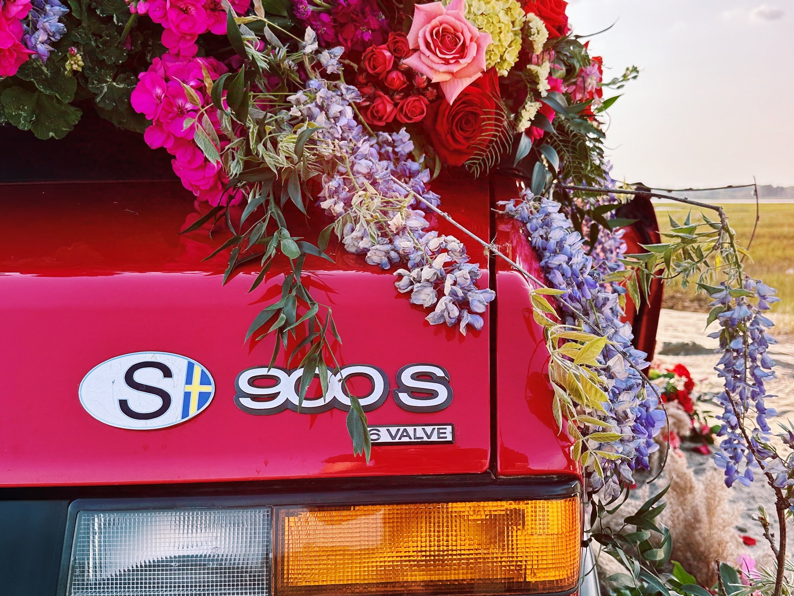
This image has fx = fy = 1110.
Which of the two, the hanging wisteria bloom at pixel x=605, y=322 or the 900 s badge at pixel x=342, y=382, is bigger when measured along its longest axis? The hanging wisteria bloom
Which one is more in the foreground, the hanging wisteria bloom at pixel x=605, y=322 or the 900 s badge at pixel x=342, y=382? The 900 s badge
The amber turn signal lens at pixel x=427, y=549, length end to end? About 258 mm
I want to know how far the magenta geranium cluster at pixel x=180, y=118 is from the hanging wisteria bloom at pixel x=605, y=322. About 463 mm
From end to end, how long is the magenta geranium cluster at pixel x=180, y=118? About 152 mm
